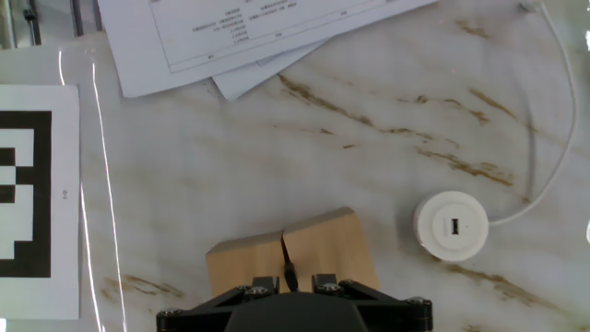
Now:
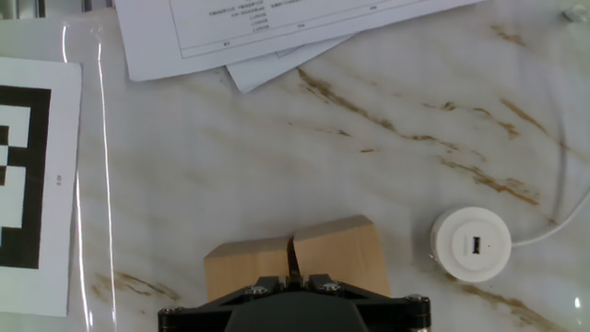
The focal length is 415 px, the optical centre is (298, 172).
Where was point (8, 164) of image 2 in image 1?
[17, 183]
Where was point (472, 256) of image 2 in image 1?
[452, 237]
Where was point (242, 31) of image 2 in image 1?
[225, 44]
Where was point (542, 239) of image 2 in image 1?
[518, 217]
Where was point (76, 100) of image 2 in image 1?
[75, 118]
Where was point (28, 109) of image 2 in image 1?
[31, 130]
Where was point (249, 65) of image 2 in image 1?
[233, 74]
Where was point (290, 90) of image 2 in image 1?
[274, 95]
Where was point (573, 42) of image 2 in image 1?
[534, 31]
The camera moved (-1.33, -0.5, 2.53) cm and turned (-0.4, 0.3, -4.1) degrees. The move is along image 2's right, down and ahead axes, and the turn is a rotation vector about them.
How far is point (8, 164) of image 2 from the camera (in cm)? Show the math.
In image 1: (17, 183)
Lens distortion: small
With the camera's turn undone = (17, 183) rotated by (0.4, -0.3, 4.1) degrees = (14, 160)
Disparity in x = 14 − 8 = 6 px, too small to triangulate
Estimated depth ≈ 35.1 cm
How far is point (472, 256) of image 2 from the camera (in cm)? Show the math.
In image 1: (452, 237)
Lens distortion: small
With the camera's turn undone = (452, 237) rotated by (0.4, -0.3, 4.1) degrees = (444, 245)
Disparity in x = 444 − 472 = -28 px
Pixels from centre = 444 − 298 = 146 px
Depth = (focal length × move right − pixels from centre × move ahead) ÷ disparity = (415 × (-1.33) − 146 × 2.53) ÷ (-28) = (-551.95 − 369.38) ÷ (-28) = -921.33 ÷ (-28) = 32.9 cm
